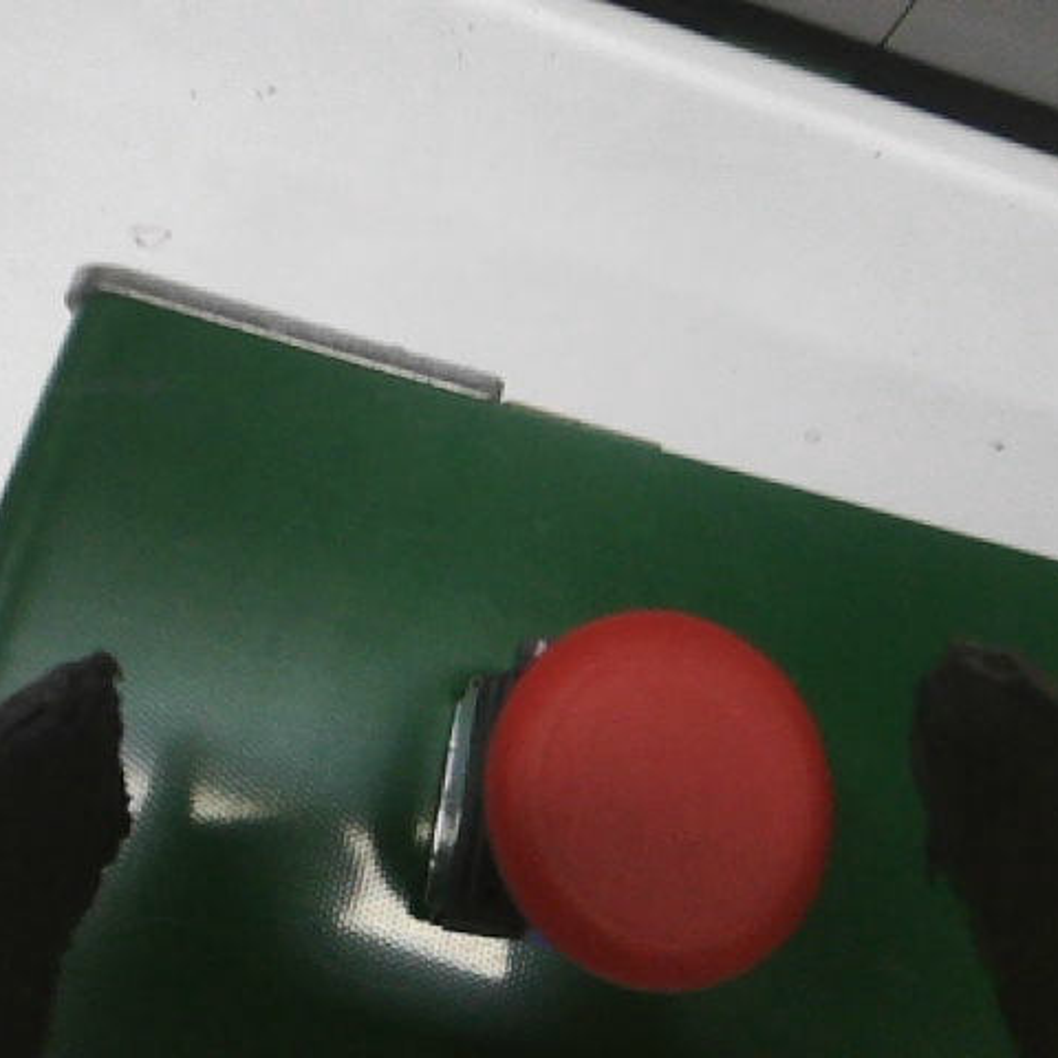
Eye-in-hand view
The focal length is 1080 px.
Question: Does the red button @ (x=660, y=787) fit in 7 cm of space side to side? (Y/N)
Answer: Y

